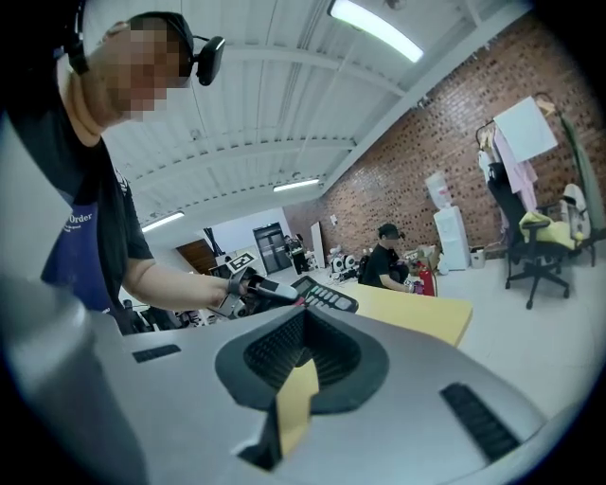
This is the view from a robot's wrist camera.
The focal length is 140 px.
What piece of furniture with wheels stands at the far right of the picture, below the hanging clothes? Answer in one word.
Chair

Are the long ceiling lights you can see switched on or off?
Switched on

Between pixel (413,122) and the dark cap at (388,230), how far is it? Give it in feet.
~6.1 feet

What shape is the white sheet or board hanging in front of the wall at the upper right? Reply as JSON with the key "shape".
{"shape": "rectangular"}

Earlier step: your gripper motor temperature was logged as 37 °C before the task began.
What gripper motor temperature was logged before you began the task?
The logged gripper motor temperature was 37 °C.

